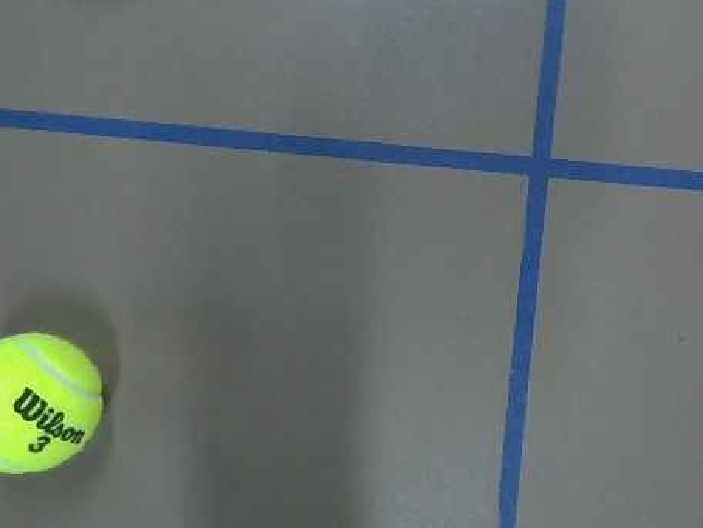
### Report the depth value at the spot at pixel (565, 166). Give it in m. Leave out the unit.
0.379

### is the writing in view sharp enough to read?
yes, it's readable

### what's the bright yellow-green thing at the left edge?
a tennis ball

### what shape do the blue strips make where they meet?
a cross

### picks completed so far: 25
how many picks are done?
25 picks

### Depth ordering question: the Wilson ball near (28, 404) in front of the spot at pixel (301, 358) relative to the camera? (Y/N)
Y

